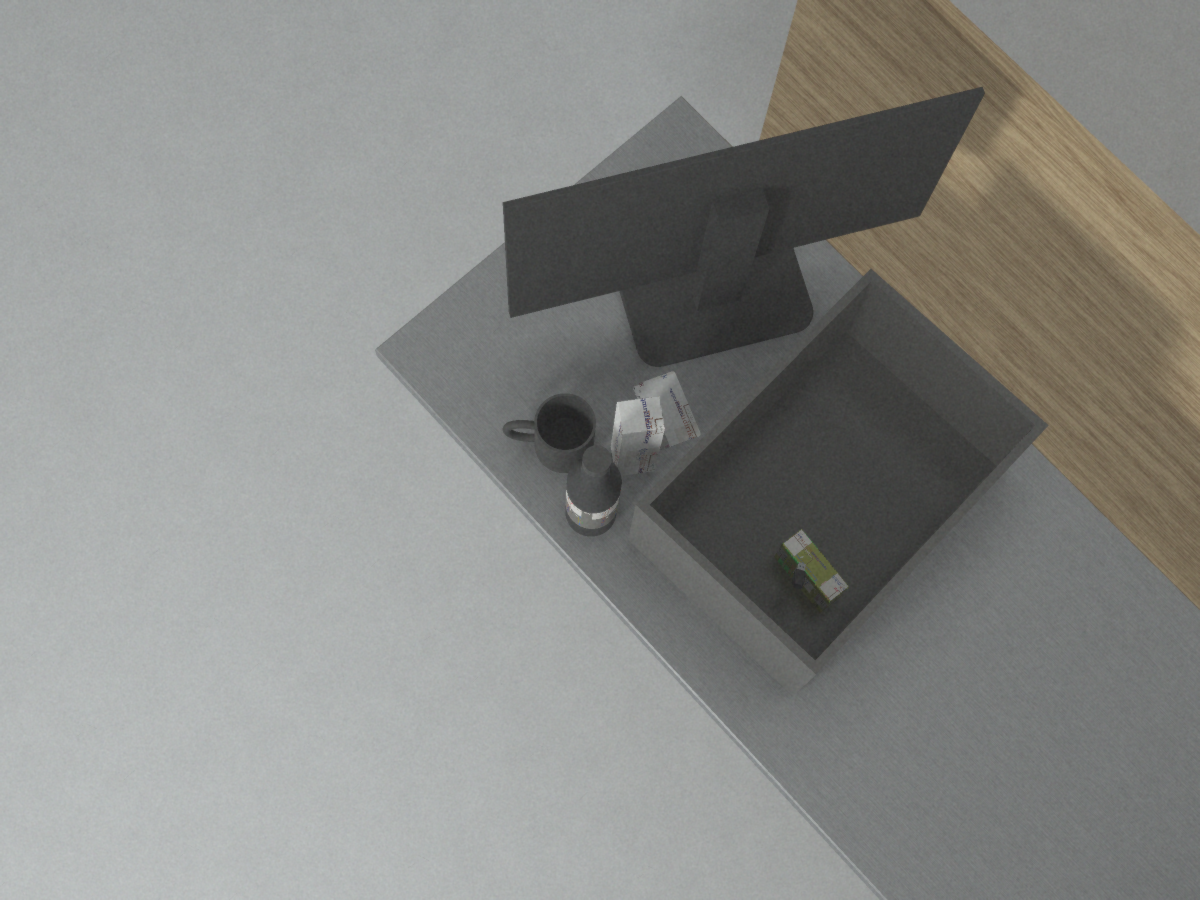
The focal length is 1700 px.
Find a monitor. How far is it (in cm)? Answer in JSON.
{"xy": [725, 220], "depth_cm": 178.6}
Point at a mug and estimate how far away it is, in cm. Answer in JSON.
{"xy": [558, 431], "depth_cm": 200.4}
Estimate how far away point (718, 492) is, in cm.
199.1
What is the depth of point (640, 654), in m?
2.56
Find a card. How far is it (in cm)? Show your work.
Position in the image: (672, 408)
Endpoints: (653, 378), (680, 442)
Span in the image = √((680 − 653)² + (442 − 378)²) = 69 px
Real span ≈ 8.4 cm
Depth = focal length × real span ÷ span in the image = 1700 × 8.4 ÷ 69 = 207.0 cm
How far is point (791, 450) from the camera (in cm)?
200.8
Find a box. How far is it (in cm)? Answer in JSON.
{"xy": [637, 435], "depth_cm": 183.7}
